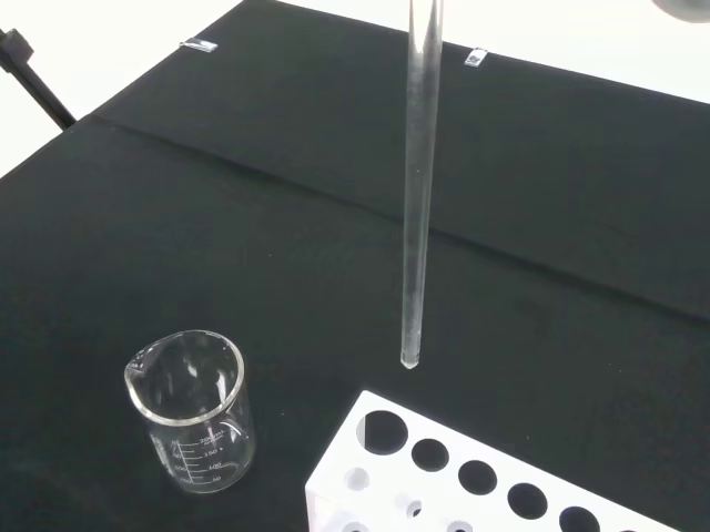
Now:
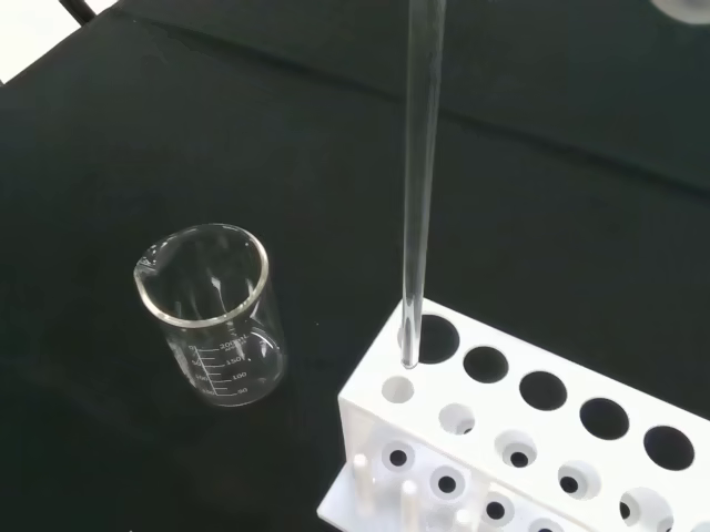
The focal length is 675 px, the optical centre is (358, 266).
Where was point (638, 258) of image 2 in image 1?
[561, 352]
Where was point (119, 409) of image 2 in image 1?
[102, 497]
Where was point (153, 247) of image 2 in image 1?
[141, 352]
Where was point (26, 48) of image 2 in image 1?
[9, 150]
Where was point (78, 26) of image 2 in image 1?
[59, 131]
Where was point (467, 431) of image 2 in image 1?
[416, 513]
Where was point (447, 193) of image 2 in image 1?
[397, 291]
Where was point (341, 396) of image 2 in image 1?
[307, 487]
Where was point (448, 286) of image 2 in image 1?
[397, 380]
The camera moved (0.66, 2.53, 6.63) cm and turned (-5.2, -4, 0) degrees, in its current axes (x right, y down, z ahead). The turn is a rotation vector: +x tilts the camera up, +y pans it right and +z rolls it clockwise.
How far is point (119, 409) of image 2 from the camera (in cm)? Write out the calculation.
Same point in image 1: (102, 497)
Lens distortion: small
Without the rotation = (102, 497) rotated by (5.2, 4, 0) degrees = (160, 426)
Parallax in x = 160 - 119 = 41 px
Pixels from centre = 160 - 358 = -198 px
Depth = (focal length * move right - pixels from centre * move ahead) / parallax = (675 * 0.66 - (-198) * 6.63) / 41 = (445.5 - (-1312.74)) / 41 = 1758.24 / 41 = 42.9 cm
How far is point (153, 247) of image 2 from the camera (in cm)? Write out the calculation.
Same point in image 1: (141, 352)
Lens distortion: small
Without the rotation = (141, 352) rotated by (5.2, 4, 0) degrees = (193, 289)
Parallax in y = 289 - 247 = 42 px
Pixels from centre = 289 - 266 = 23 px
Depth = (focal length * move down - pixels from centre * move ahead) / parallax = (675 * 2.53 - 23 * 6.63) / 42 = (1707.75 - 152.49) / 42 = 1555.26 / 42 = 37.0 cm
